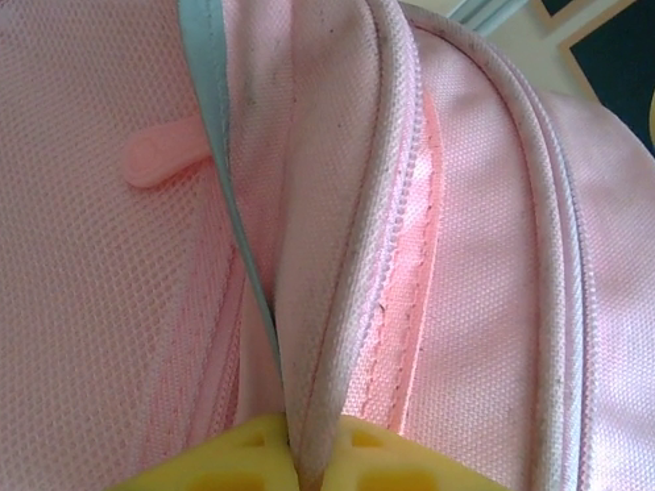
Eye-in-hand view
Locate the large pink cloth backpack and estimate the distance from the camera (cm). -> (33, 329), 10.6 centimetres
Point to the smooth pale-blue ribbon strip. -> (220, 145)
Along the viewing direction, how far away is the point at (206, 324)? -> 10.6 centimetres
